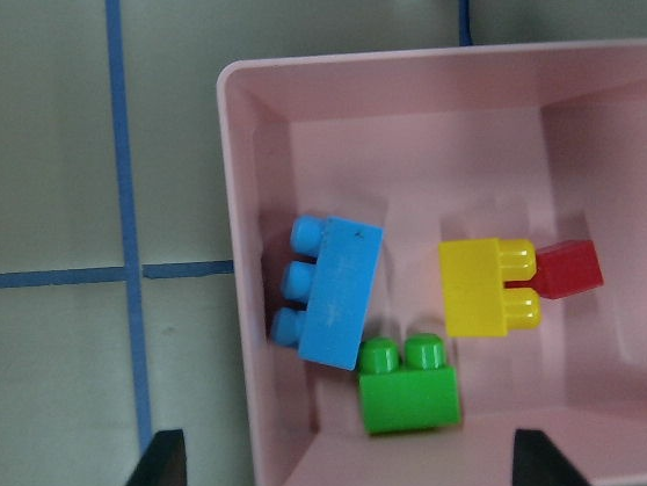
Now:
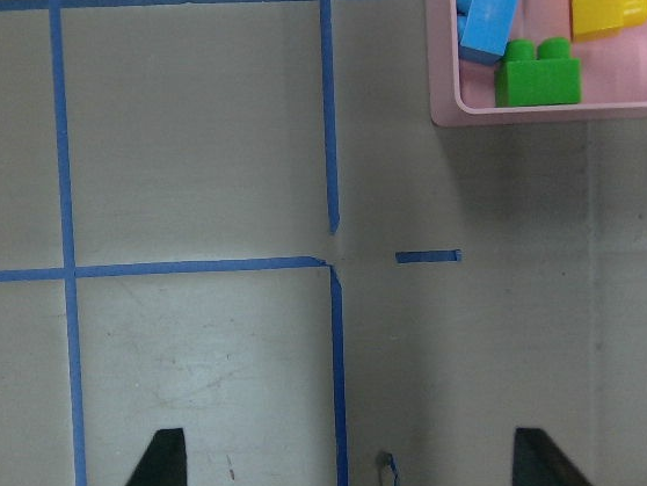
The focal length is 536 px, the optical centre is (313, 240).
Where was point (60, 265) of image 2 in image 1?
out of view
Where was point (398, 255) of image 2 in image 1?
out of view
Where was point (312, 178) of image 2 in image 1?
hidden
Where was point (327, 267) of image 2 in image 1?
out of view
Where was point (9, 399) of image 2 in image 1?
out of view
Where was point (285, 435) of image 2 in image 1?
out of view
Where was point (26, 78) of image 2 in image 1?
out of view
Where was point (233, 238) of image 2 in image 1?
out of view
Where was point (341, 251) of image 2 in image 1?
out of view
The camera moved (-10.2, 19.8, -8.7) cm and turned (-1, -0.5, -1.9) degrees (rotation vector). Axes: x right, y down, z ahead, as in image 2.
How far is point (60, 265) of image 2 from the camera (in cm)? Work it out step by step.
Match in image 1: out of view, so can't triangulate
Depth by eye ≈ 48.3 cm
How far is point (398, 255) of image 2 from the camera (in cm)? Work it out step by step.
Match in image 1: out of view, so can't triangulate
Depth by eye ≈ 49.2 cm
